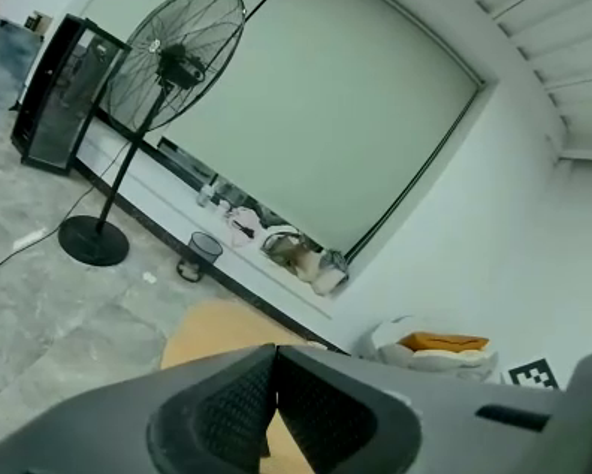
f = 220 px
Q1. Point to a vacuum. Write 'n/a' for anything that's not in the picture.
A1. n/a

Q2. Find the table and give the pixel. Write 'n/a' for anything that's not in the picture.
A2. column 207, row 335

